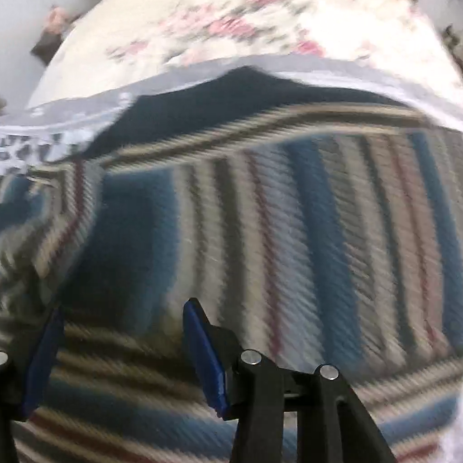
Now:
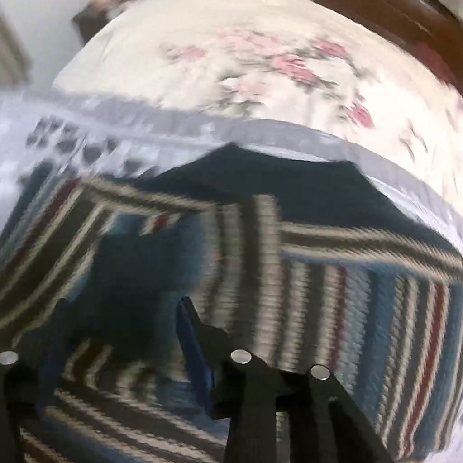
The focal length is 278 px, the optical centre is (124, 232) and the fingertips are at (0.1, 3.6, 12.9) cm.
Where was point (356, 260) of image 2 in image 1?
[268, 141]
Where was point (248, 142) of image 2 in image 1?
[157, 91]
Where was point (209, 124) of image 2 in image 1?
[125, 91]
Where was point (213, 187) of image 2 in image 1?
[126, 136]
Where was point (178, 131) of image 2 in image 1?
[104, 107]
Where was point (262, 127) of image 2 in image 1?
[169, 75]
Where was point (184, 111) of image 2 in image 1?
[110, 90]
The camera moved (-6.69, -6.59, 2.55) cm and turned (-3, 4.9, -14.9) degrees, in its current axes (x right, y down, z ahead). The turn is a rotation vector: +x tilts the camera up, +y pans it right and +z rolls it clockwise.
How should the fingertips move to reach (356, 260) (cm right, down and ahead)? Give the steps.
Same point in image 1: (268, 141)
Lens distortion: too large to triangulate
Depth ≈ 14.8 cm
Right of the camera ≈ 16.8 cm
Down from the camera ≈ 2.0 cm
Offset = (right, down, depth) - fingertips = (16.8, 2.0, 14.8) - (0.1, 3.6, 12.9) = (16.7, -1.6, 1.9) cm
Between the fingers? no
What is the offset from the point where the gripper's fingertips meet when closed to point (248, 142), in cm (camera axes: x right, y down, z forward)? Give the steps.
Same point in image 1: (157, 91)
Lens distortion: too large to triangulate
Depth ≈ 23.6 cm
Right of the camera ≈ 11.8 cm
Down from the camera ≈ -8.6 cm
Offset = (right, down, depth) - fingertips = (11.8, -8.6, 23.6) - (0.1, 3.6, 12.9) = (11.7, -12.2, 10.7) cm
Between the fingers? no
